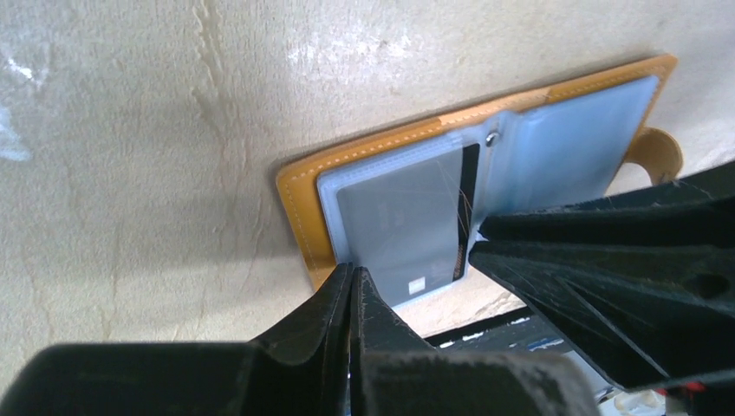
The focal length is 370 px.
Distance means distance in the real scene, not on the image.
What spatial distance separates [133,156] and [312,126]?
1.93 inches

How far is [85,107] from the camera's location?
8.7cm

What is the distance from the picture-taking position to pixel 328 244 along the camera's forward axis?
142 millimetres

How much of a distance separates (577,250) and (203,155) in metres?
0.129

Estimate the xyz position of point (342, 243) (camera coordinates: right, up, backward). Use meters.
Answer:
(-0.012, -0.012, -0.141)

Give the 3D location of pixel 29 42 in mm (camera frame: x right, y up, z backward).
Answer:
(-71, 34, -76)

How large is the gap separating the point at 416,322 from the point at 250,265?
4.97 inches

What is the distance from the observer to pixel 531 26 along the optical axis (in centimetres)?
11.7

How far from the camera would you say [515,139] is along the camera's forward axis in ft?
0.461

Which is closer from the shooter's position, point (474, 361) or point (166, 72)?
point (474, 361)

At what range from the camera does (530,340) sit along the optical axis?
0.332 m

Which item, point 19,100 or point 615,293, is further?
point 615,293

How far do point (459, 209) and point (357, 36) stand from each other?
0.082 metres

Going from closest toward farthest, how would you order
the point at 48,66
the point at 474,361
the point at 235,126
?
1. the point at 474,361
2. the point at 48,66
3. the point at 235,126

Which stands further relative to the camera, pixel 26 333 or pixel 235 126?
pixel 26 333

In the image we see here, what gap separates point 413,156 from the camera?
12.8 cm

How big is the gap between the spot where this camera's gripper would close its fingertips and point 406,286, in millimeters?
37

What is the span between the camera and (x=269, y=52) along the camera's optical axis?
0.094 m

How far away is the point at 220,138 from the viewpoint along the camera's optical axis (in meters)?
0.104

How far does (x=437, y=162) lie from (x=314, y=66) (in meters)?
0.055

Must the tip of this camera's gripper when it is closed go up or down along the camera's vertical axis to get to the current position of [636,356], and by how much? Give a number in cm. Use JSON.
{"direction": "down", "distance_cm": 3.2}

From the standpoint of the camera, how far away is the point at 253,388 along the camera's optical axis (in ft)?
0.108

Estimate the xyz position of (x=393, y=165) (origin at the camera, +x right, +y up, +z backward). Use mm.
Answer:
(7, 16, -127)

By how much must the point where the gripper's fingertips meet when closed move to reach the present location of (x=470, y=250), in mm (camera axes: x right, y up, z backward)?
(50, 7, -12)

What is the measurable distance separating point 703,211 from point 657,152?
5.9 cm

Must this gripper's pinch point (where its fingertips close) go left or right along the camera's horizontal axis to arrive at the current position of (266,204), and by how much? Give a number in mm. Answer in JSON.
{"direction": "left", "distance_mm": 28}

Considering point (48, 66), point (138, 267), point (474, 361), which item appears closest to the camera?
point (474, 361)
